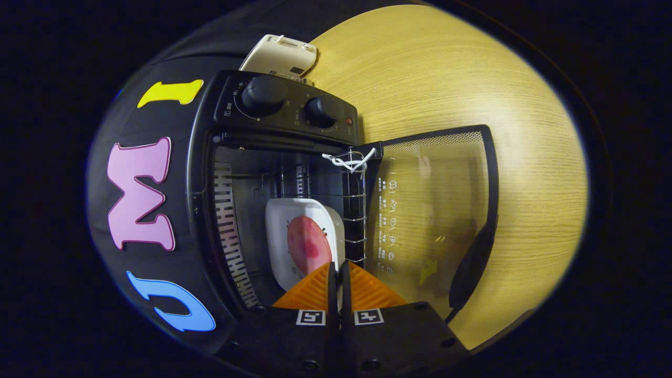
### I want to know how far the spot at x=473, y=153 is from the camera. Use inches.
~4.7 in

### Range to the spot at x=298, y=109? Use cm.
~13.3 cm

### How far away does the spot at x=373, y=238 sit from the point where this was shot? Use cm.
~19.8 cm

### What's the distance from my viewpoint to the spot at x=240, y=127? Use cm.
~9.9 cm

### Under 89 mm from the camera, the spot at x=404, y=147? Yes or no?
No

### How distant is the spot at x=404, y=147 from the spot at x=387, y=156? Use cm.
~2.4 cm

